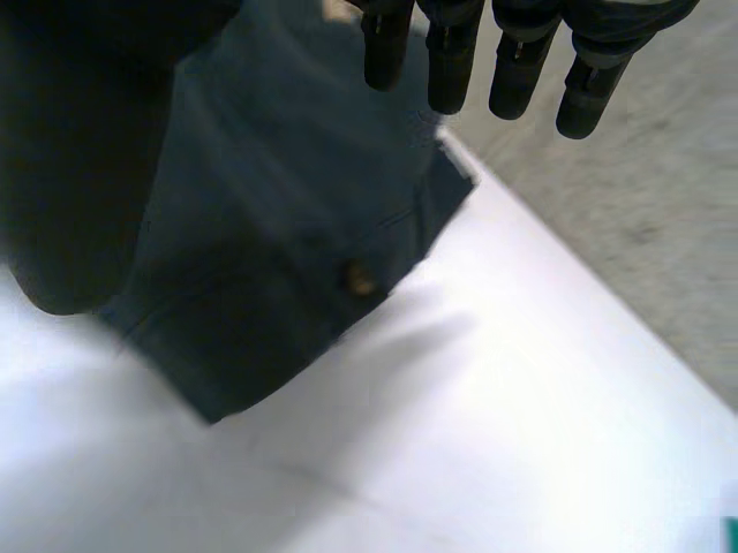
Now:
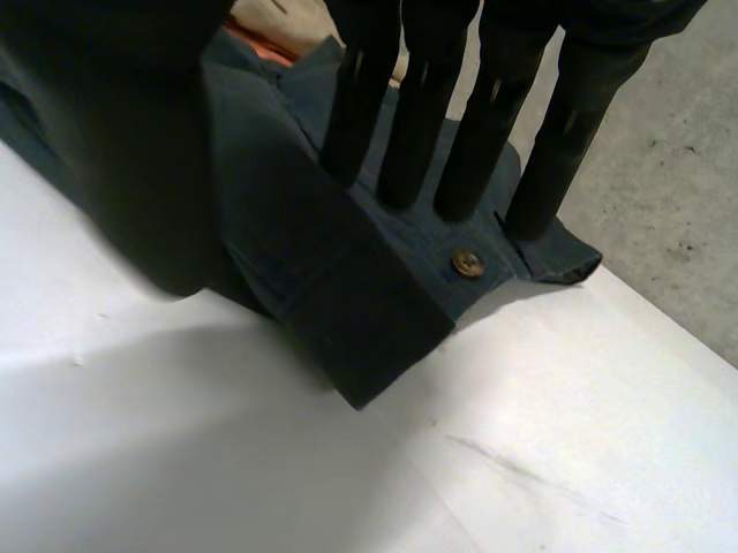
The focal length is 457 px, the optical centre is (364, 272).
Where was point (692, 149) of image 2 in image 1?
[662, 127]
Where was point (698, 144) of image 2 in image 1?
[669, 121]
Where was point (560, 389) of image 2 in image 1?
[436, 393]
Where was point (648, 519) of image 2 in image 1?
[484, 534]
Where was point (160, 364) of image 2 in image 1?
out of view
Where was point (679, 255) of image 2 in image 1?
[636, 237]
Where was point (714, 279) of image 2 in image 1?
[667, 264]
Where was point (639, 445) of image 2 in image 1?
[510, 452]
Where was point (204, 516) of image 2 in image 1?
out of view
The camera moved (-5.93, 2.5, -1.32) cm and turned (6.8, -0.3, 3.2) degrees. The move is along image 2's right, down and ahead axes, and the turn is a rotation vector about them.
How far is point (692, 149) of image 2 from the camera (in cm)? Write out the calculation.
Same point in image 1: (662, 127)
Lens distortion: small
Corrected for the turn = (662, 127) rotated by (-6.8, 0.3, -3.2) degrees = (649, 169)
Disparity in x = 649 − 692 = -43 px
Pixels from centre = 649 − 364 = 285 px
Depth = (focal length × move right − pixels from centre × move ahead) / disparity = (457 × (-5.93) − 285 × (-1.32)) / (-43) = (-2710.01 − (-376.2)) / (-43) = -2333.81 / (-43) = 54.3 cm
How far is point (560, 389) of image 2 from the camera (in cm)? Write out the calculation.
Same point in image 1: (436, 393)
Lens distortion: small
Corrected for the turn = (436, 393) rotated by (-6.8, 0.3, -3.2) degrees = (450, 449)
Disparity in x = 450 − 560 = -110 px
Pixels from centre = 450 − 364 = 86 px
Depth = (focal length × move right − pixels from centre × move ahead) / disparity = (457 × (-5.93) − 86 × (-1.32)) / (-110) = (-2710.01 − (-113.52)) / (-110) = -2596.49 / (-110) = 23.6 cm
